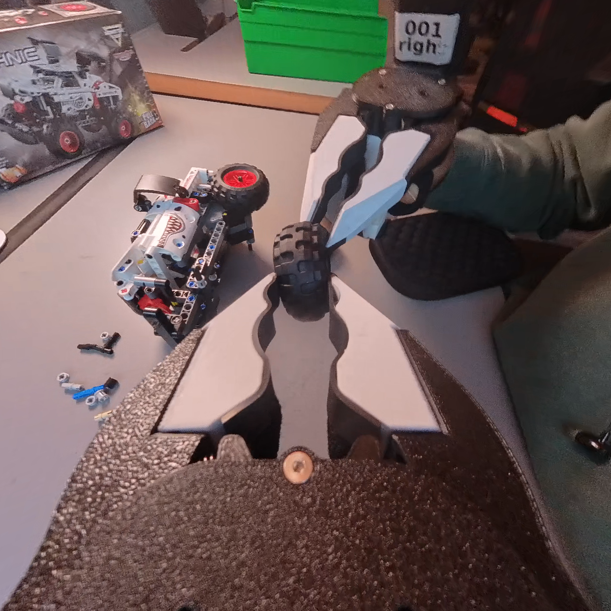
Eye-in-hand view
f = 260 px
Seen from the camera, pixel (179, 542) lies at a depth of 4.2cm.
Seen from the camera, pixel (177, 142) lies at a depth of 45.1cm.
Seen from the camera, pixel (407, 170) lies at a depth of 15.5cm.
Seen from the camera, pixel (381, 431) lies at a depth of 6.4cm.
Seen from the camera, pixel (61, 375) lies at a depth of 22.6cm.
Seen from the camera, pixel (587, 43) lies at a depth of 78.0cm.
